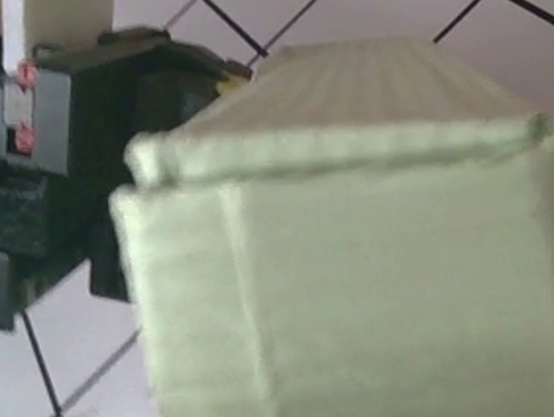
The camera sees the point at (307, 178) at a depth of 67 mm.
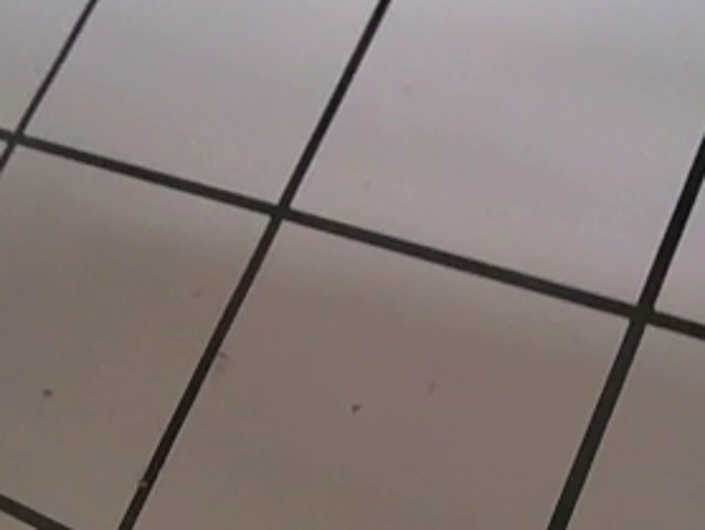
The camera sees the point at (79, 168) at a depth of 304 mm.
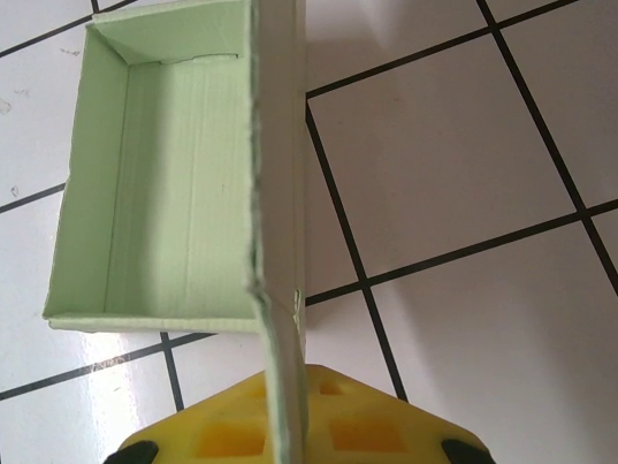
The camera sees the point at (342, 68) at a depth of 234 mm.
